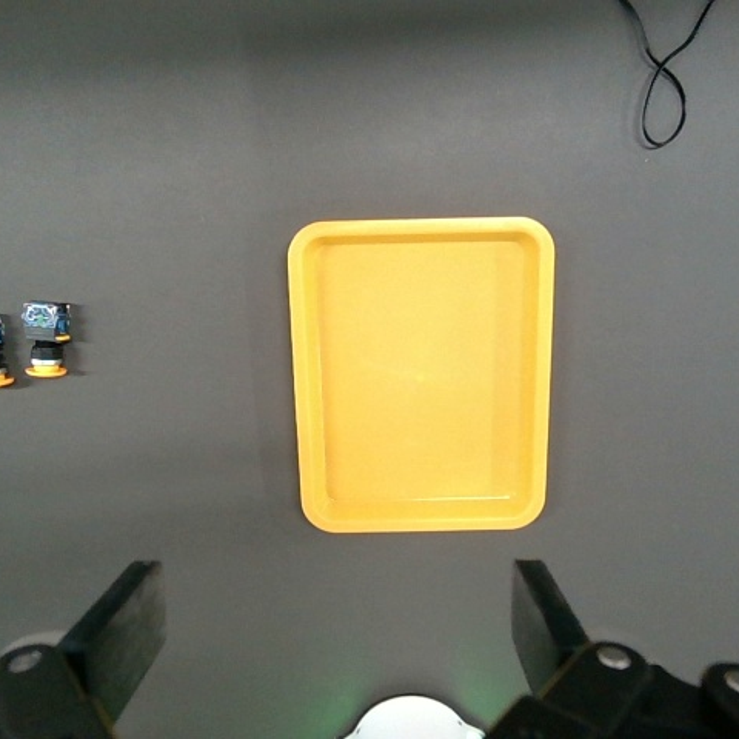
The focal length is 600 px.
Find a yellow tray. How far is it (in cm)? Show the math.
Location: (421, 319)
Opposite edges: (420, 221), (427, 530)
Size in the image = √((427 - 420)² + (530 - 221)²) = 309 px
Physical size ≈ 33.3 cm
Depth = focal length · physical size / size in the image = 600 · 33.3 / 309 = 64.7 cm
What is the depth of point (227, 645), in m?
0.73
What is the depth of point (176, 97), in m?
0.59
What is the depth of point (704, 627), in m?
0.71
